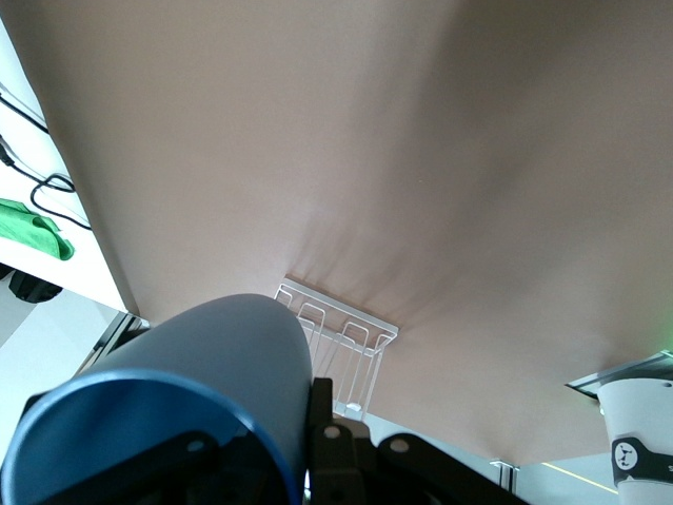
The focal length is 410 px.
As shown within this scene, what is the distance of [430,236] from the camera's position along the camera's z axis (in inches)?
20.68

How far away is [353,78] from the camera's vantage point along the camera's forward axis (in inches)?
15.23

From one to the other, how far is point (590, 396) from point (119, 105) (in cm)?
88.0

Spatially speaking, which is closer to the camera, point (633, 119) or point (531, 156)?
point (633, 119)

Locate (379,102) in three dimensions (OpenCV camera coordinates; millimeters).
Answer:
(42, -147, 398)

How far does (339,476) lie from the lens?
9.3 centimetres

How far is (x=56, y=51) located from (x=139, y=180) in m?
0.199

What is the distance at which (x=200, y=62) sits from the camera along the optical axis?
425mm

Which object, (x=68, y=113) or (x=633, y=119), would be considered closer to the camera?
(x=633, y=119)

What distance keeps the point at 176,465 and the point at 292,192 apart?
45.9 centimetres

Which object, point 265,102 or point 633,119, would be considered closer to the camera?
point 633,119

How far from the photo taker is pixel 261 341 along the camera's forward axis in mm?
138

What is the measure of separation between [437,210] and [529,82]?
177 mm

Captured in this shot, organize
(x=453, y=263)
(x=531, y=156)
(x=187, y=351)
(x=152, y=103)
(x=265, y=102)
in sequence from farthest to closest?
(x=453, y=263) → (x=152, y=103) → (x=265, y=102) → (x=531, y=156) → (x=187, y=351)

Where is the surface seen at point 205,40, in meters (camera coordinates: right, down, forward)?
(-0.130, -0.211, 0.403)

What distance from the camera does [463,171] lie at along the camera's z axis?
1.411 ft

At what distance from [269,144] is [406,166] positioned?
165 mm

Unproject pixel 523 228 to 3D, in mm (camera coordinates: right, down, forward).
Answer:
(216, -28, 466)

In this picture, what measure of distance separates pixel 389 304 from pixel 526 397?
1.214 feet

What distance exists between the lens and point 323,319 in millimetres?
773

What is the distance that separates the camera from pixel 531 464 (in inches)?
43.58

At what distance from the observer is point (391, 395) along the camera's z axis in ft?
3.344

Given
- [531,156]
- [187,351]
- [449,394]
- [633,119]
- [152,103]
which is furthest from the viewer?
[449,394]
